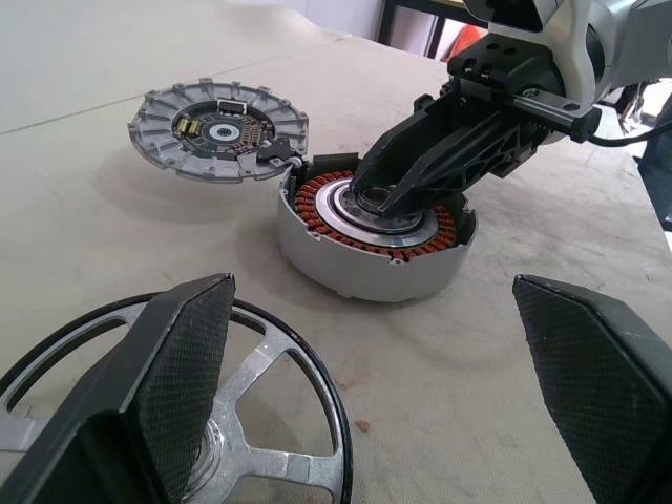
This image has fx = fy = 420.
Which lies at a shorter distance from the camera: point 61,379 or the motor housing near 357,276? Reply in plain English.
Point 61,379 is closest.

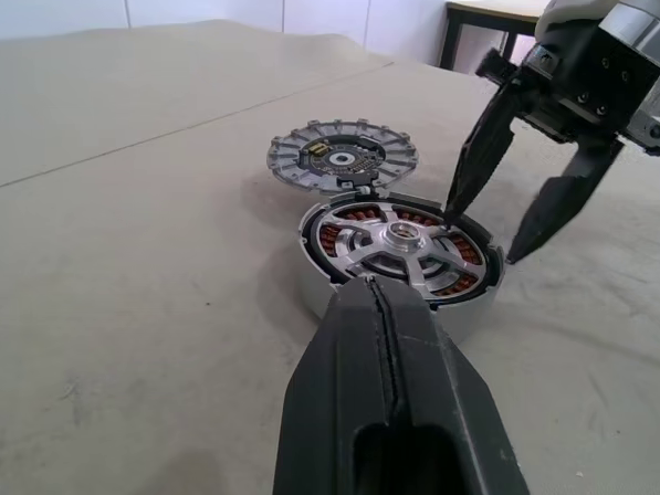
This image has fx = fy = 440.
Which lies at a shorter distance from the camera: the lid near 343,155 or point 82,358? Reply in plain English.
Point 82,358 is closest.

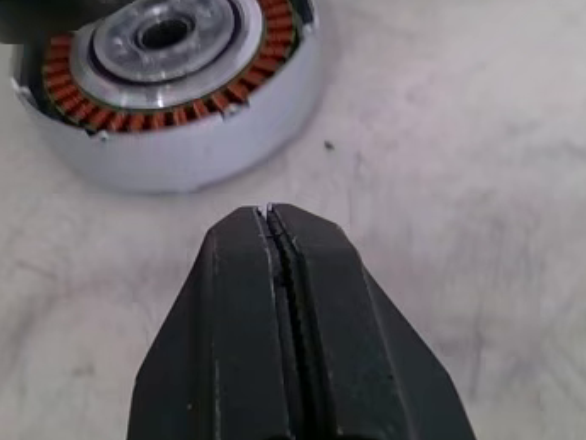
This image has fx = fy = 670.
Which lies at a shorter distance from the camera: point 53,7 or point 493,48? Reply in plain English.
Point 53,7 is closest.

